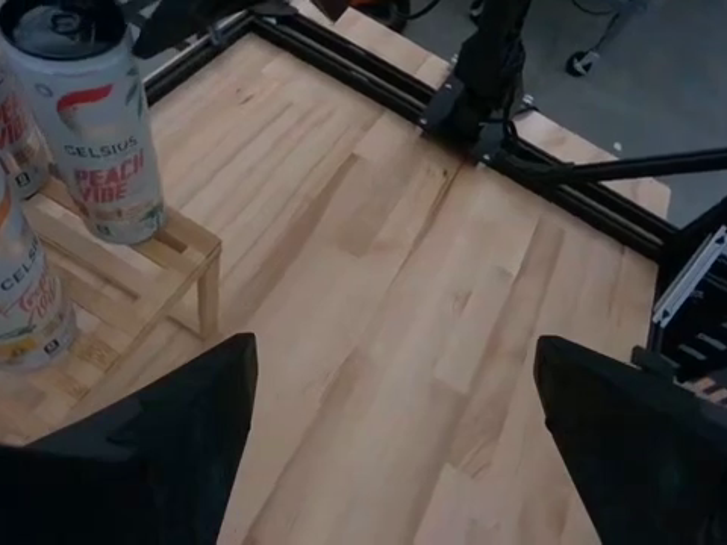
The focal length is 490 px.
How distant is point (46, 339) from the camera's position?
0.271m

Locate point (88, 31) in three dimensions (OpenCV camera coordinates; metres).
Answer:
(-0.127, -0.111, 0.224)

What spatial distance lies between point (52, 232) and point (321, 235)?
1.043 feet

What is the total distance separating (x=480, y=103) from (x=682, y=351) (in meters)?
0.548

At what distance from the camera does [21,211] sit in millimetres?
214

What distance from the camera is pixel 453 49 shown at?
243.6 cm

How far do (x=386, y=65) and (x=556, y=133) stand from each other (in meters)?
0.310

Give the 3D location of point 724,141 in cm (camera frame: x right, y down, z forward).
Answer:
(191.4, -69.4, 258.9)

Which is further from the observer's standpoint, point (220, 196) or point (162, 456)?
point (220, 196)

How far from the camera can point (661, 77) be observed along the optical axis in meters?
2.743

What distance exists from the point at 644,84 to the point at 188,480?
10.473 feet

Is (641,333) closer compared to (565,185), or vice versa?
(641,333)

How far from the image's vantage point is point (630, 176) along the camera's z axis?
674mm

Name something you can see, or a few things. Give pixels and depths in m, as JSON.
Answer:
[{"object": "shelf", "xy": [184, 249], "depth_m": 0.363}]

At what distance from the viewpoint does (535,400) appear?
0.571 meters

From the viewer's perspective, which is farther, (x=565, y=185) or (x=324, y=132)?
(x=565, y=185)

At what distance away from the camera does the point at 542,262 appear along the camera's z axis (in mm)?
684

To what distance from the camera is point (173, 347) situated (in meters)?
0.491
